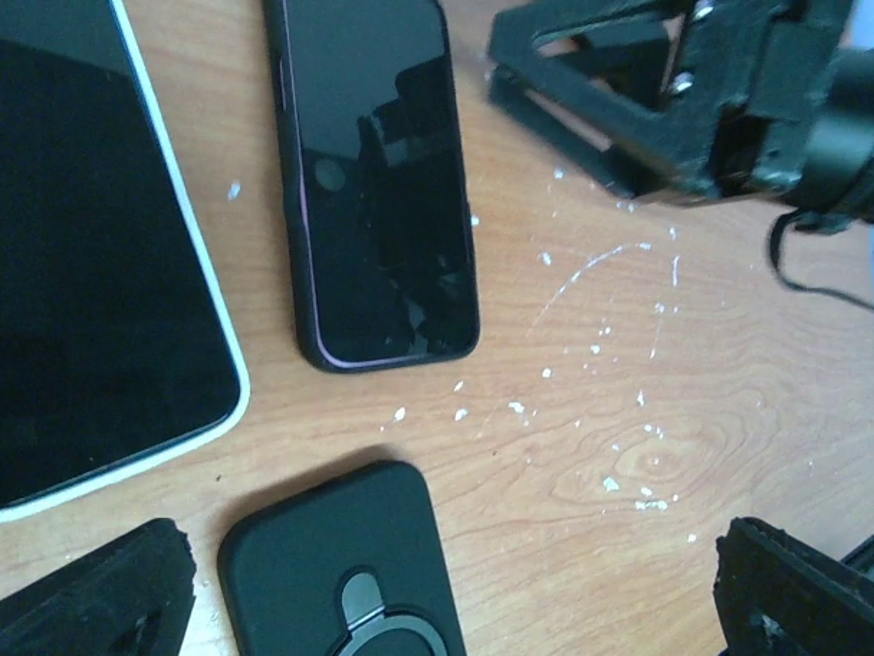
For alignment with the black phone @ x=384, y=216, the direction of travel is left.
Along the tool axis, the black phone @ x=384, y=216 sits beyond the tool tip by 5.2 in.
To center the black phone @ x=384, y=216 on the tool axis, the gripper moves 1.0 in to the left and 1.2 in up.
